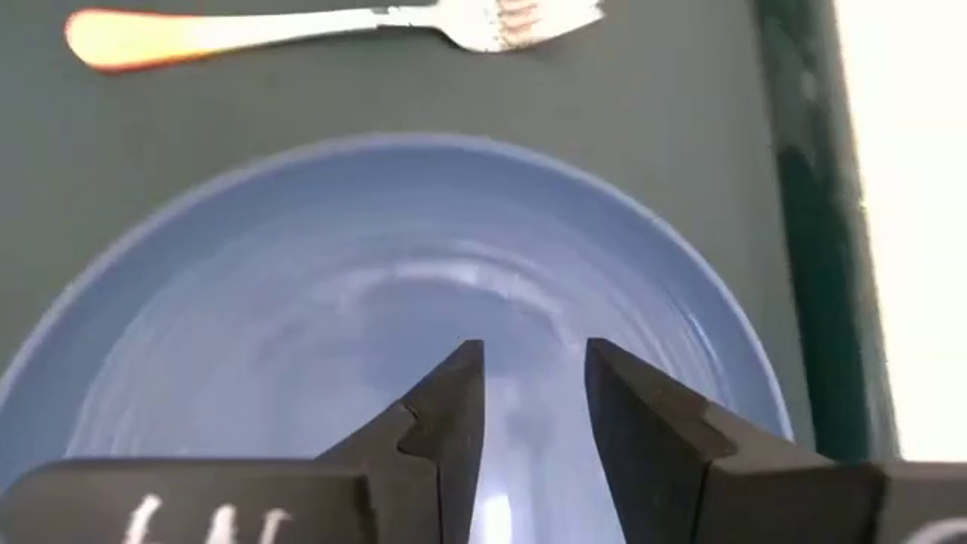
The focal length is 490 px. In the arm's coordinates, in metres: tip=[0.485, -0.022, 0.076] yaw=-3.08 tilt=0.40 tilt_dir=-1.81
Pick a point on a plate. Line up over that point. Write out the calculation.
Plate: pixel (266, 312)
Going straight down, the gripper lands at: (496, 332)
Offset right in the picture ≈ -0.074 m
Offset up in the picture ≈ 0.008 m
Picture right, in the arm's axes = (cos(yaw), sin(yaw)) = (cos(-3.08), sin(-3.08)) = (-0.998, -0.062)
Picture up, in the arm's axes = (-sin(yaw), cos(yaw)) = (0.062, -0.998)
Move = offset right × picture right + offset up × picture up = -0.074 × (-0.998, -0.062) + 0.008 × (0.062, -0.998) = (0.074, -0.003) m
Target = tip + move = (0.485, -0.022) + (0.074, -0.003) = (0.559, -0.025) m
Length of the move = √(0.074² + (-0.003)²) = 0.074 m
Lined up already (within 0.02 m)? 0.074 ≥ 0.02, so no
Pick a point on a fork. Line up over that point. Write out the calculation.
Fork: pixel (123, 40)
Going straight down, the gripper lands at: (496, 332)
Offset right in the picture ≈ -0.121 m
Offset up in the picture ≈ 0.095 m
Picture right, in the arm's axes = (cos(yaw), sin(yaw)) = (cos(-3.08), sin(-3.08)) = (-0.998, -0.062)
Picture up, in the arm's axes = (-sin(yaw), cos(yaw)) = (0.062, -0.998)
Move = offset right × picture right + offset up × picture up = -0.121 × (-0.998, -0.062) + 0.095 × (0.062, -0.998) = (0.127, -0.087) m
Target = tip + move = (0.485, -0.022) + (0.127, -0.087) = (0.612, -0.109) m
Length of the move = √(0.127² + (-0.087)²) = 0.154 m
Lined up already (within 0.02 m)? 0.154 ≥ 0.02, so no
